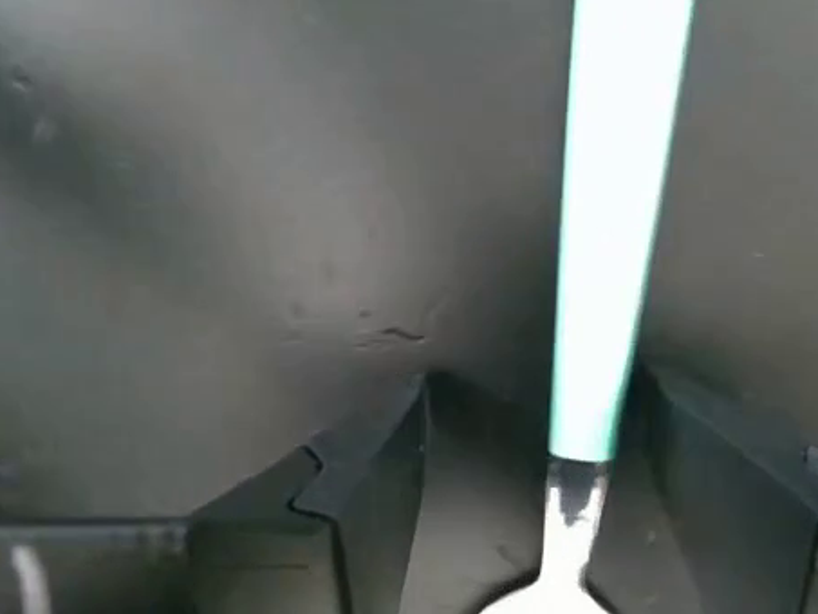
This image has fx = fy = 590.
left or right for the teal utensil handle located at [632, 0]
A. left
B. right

B

Looking through the gripper camera, what's the vertical distance between the gripper's aim line and the teal utensil handle located at [632, 0]?
A. up by 69 mm
B. down by 69 mm

A

how far do the fingers have to go forward to get to the teal utensil handle located at [632, 0]

13 mm

